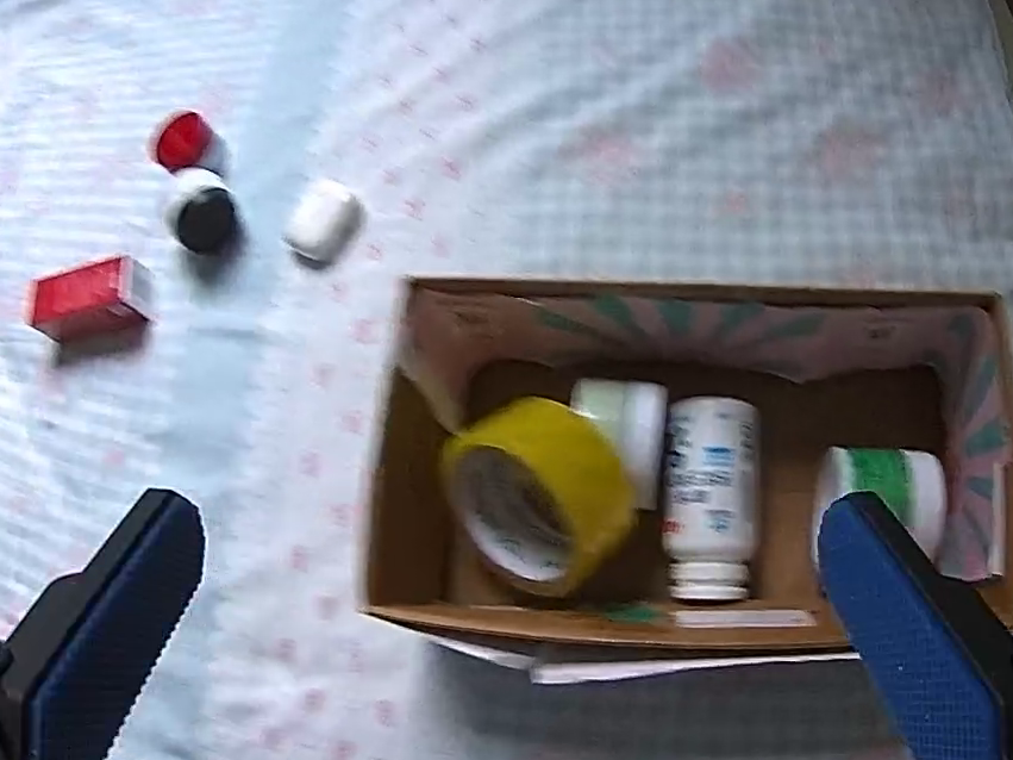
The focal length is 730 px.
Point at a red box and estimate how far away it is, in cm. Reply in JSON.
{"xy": [89, 296], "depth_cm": 49.5}
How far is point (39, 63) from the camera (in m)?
0.689
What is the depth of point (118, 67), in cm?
65.1
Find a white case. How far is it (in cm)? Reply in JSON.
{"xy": [321, 220], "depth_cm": 50.7}
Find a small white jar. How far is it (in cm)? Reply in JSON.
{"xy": [625, 415], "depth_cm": 36.1}
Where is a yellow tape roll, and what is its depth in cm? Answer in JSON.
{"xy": [554, 468], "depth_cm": 33.2}
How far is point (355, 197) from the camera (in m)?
0.518
